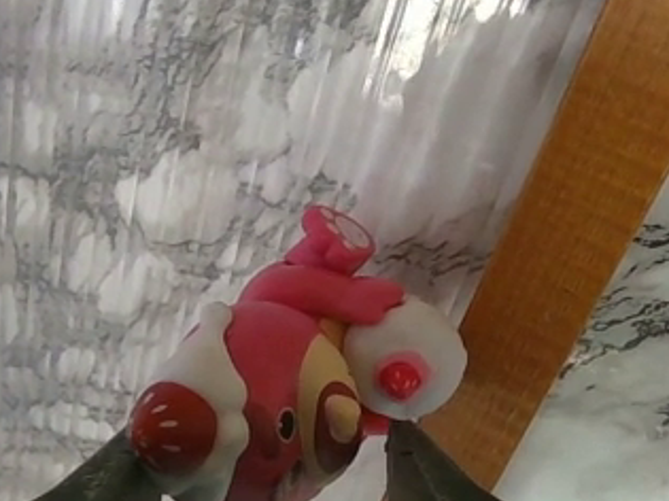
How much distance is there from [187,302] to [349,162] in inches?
2.51

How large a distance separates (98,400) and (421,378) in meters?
0.142

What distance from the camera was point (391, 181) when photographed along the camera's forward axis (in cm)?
17.9

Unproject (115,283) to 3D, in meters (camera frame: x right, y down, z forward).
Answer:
(-0.061, 0.009, 0.230)

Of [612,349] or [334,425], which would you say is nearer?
[334,425]

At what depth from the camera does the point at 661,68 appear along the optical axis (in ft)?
0.411

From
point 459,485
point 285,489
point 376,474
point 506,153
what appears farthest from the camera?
point 376,474

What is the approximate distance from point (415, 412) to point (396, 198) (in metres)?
0.053

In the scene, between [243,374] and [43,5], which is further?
[43,5]

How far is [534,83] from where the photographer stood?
159 mm

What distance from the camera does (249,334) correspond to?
0.130 m

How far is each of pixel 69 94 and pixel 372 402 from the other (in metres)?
0.122

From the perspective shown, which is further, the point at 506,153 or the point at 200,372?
the point at 506,153

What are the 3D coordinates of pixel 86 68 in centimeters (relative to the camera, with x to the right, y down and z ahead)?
(-6.1, -4.5, 20.9)

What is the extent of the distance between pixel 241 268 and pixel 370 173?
0.045 metres

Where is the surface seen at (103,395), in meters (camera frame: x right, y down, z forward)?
(-0.071, 0.044, 0.249)

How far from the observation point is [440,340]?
14.2 cm

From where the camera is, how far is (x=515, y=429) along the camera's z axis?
158mm

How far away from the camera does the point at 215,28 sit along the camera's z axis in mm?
188

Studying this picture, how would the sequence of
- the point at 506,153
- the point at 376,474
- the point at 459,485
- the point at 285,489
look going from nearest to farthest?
the point at 459,485 → the point at 285,489 → the point at 506,153 → the point at 376,474

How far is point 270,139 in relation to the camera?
0.190m

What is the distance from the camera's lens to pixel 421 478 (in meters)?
0.112

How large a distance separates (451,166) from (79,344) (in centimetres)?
13.2
